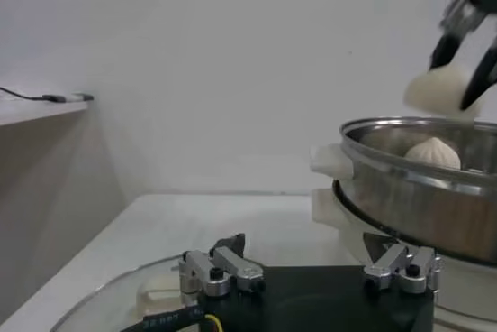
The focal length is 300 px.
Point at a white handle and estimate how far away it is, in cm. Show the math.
Position in the image: (332, 162)
Edge pixels: (311, 161), (351, 161)
Span in the image = 351 - 311 = 40 px
Physical span ≈ 4.3 cm
Distance = focal length * physical span / span in the image = 300 * 4.3 / 40 = 32.2 cm
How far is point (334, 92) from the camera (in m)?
0.634
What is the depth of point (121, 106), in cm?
62.5
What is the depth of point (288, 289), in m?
0.153
